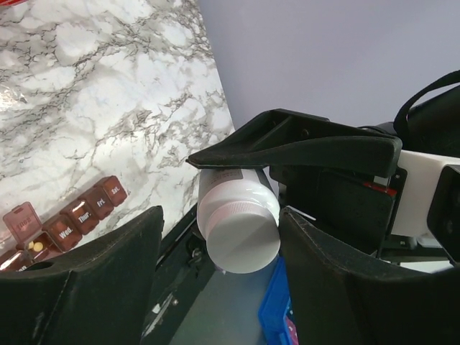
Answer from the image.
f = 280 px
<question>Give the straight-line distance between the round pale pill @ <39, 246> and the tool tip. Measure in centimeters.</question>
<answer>26.3 cm</answer>
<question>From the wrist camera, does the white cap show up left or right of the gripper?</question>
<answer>Right</answer>
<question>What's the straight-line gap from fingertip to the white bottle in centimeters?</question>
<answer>1.1 cm</answer>
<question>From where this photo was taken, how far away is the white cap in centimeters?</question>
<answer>14.5 cm</answer>
